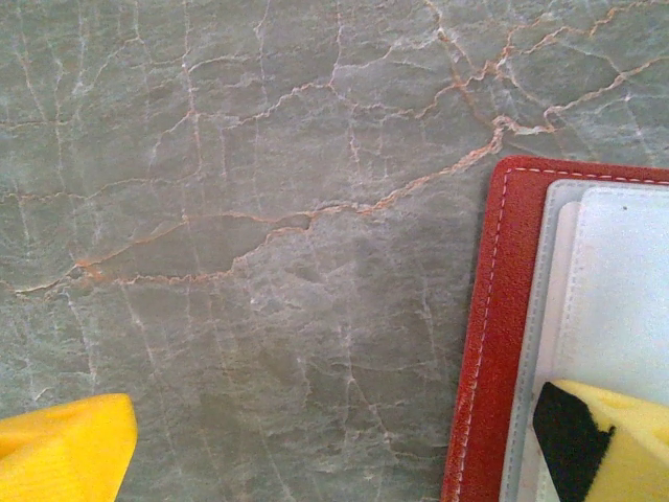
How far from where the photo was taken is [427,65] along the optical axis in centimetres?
10.7

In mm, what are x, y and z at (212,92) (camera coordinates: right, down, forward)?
(-34, -46, 118)

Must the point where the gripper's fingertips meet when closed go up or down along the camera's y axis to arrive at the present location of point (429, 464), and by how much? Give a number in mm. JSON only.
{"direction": "down", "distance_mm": 20}

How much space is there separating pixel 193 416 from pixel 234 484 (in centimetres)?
2.2

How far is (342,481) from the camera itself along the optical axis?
0.11 metres

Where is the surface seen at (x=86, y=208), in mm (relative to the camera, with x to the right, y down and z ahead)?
(-74, -13, 125)

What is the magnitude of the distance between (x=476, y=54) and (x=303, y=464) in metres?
0.12

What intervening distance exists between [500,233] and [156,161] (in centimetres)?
9.8

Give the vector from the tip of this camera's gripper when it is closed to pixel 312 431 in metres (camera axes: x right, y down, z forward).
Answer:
(-0.006, 0.014, 0.017)

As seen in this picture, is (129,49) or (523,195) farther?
(129,49)

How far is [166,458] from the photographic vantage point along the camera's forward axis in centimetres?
11.8

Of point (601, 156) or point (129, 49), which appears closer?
point (601, 156)

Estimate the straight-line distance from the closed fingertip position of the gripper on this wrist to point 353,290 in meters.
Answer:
0.03

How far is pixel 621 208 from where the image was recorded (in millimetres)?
94

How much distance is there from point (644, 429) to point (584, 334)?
2.9 cm

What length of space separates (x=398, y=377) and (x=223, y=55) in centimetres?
10.2

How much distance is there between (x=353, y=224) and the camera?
11.0 centimetres

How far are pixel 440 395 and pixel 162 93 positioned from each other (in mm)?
115

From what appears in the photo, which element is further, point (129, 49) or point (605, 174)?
point (129, 49)

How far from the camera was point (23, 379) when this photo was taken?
128 millimetres

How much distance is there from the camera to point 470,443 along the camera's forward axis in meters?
0.10

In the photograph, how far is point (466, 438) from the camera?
0.10 metres

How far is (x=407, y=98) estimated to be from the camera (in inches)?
4.25

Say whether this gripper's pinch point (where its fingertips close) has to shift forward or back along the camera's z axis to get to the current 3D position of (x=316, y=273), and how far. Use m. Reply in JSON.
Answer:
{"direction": "forward", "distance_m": 0.018}

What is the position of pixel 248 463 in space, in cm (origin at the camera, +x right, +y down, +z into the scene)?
(-2.3, 5.9, 11.4)
